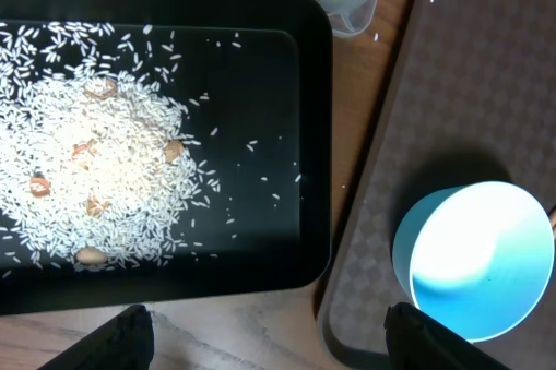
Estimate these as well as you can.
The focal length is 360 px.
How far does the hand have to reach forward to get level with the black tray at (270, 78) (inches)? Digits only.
7.6
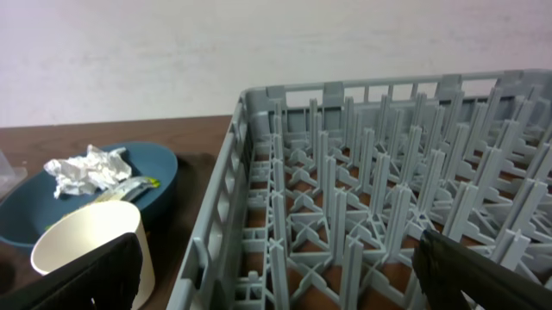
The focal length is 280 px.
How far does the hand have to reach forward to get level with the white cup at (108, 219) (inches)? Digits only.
5.1
